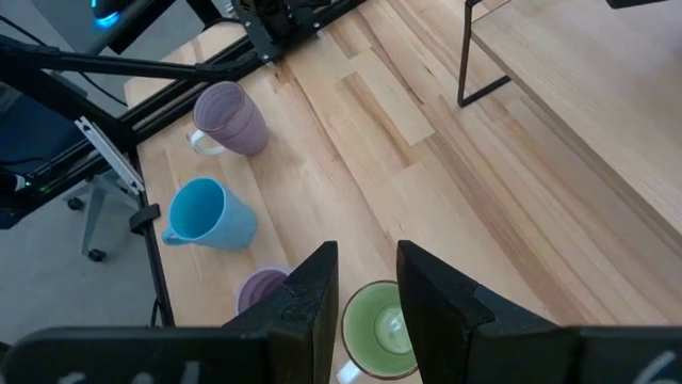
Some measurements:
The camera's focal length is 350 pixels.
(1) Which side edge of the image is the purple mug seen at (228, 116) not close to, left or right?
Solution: right
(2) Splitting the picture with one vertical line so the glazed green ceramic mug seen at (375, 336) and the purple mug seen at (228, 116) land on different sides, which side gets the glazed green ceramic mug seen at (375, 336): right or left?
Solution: right
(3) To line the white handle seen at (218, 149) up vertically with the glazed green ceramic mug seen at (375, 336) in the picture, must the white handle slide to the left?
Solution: no
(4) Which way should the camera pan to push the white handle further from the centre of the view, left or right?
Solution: right
